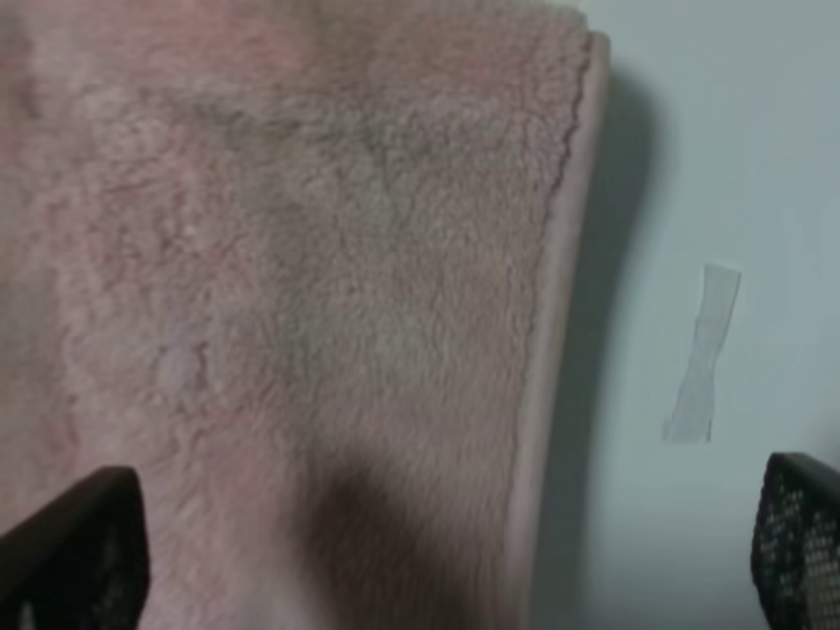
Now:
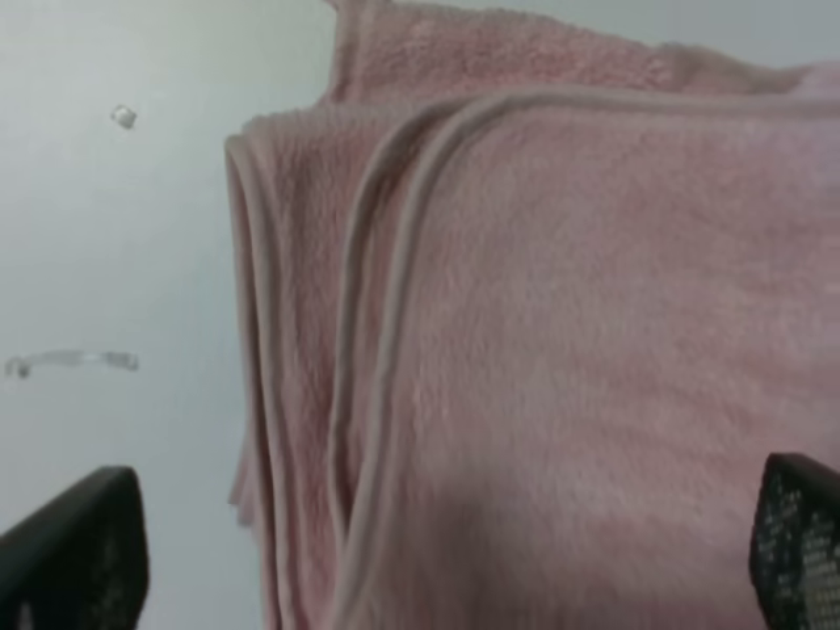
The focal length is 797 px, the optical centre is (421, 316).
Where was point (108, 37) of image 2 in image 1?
out of view
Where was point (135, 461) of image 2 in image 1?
out of view
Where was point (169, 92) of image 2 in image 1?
out of view
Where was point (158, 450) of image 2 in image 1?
out of view
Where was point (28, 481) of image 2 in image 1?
out of view
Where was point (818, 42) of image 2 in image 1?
out of view
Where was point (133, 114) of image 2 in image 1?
out of view
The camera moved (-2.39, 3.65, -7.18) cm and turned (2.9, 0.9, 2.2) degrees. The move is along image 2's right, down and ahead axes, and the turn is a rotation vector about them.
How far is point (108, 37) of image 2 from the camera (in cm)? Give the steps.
In image 1: out of view, so can't triangulate
Estimated depth: about 24.7 cm
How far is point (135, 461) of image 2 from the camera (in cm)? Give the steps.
In image 1: out of view, so can't triangulate
Estimated depth: about 25.5 cm
